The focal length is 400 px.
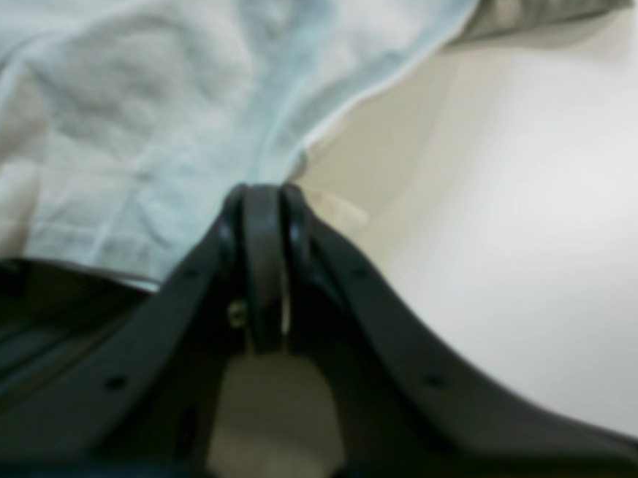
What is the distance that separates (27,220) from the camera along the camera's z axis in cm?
14.4

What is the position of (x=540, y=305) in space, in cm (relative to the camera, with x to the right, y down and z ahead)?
(9.4, 2.9, 18.2)

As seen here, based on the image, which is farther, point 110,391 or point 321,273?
point 321,273

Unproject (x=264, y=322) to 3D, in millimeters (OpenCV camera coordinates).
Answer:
(-13, 20, 95)

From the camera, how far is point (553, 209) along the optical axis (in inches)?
7.07

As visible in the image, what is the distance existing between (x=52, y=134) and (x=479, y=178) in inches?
6.85

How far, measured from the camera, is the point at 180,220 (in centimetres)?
14.8

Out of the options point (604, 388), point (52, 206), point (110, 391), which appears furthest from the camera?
point (604, 388)

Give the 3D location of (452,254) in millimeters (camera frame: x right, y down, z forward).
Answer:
(56, 7, 177)

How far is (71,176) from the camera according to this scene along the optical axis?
148 millimetres

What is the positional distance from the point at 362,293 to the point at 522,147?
0.134 m

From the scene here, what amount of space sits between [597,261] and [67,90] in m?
0.227

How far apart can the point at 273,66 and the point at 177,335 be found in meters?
0.123

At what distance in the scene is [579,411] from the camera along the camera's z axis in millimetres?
189

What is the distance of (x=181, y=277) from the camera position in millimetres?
81

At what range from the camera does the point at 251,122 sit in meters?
0.154

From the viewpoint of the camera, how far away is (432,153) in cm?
17.6

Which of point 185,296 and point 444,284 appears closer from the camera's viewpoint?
point 185,296

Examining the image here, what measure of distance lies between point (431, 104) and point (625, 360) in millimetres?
140

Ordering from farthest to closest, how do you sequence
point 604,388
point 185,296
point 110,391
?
point 604,388 → point 185,296 → point 110,391

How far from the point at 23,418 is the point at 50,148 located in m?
0.135

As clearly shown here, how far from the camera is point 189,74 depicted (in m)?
0.153

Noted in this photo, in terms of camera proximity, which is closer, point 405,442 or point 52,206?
point 405,442
